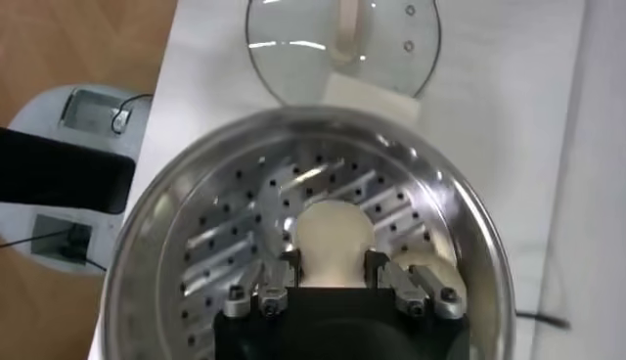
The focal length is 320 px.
Who's closer to the camera, the spot at (336,187) or the cream bun at (335,241)?
Closer: the cream bun at (335,241)
The spot at (306,324) is less than 10 inches from camera, true?
Yes.
Of the spot at (396,153) and the spot at (401,16), which lies nearer to the camera?
The spot at (396,153) is closer to the camera.
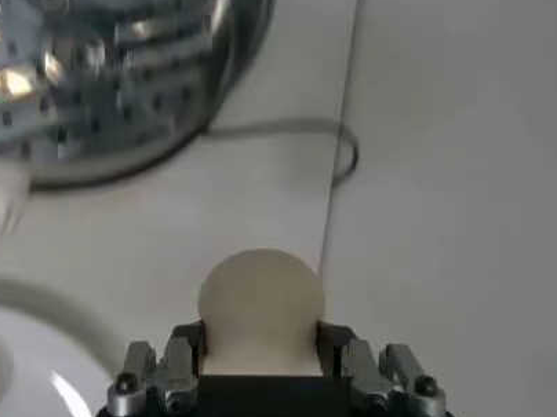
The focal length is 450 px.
Who's closer to the camera, the steamer at (40,66) or the spot at (186,390)?
Closer: the spot at (186,390)
The spot at (135,370) is less than 2.8 inches from camera, true?
No.
Of the spot at (122,286) and the spot at (389,130), which lies nearer to the camera?
The spot at (122,286) is closer to the camera.
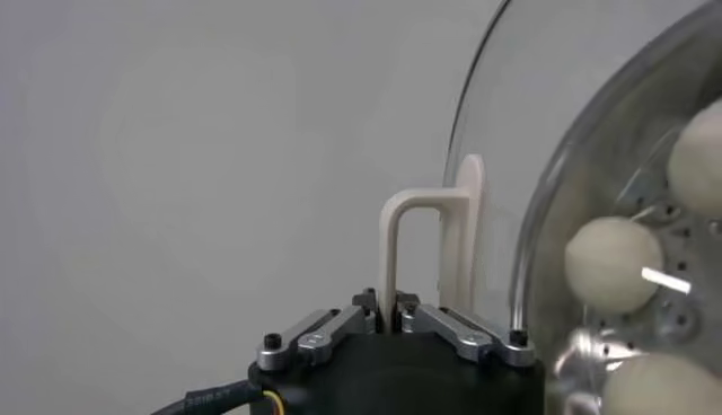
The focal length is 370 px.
Who's closer to the camera, the spot at (531,59) or the spot at (575,210)?
Closer: the spot at (575,210)
The spot at (276,65) is less than 46 inches from camera, true?
Yes.
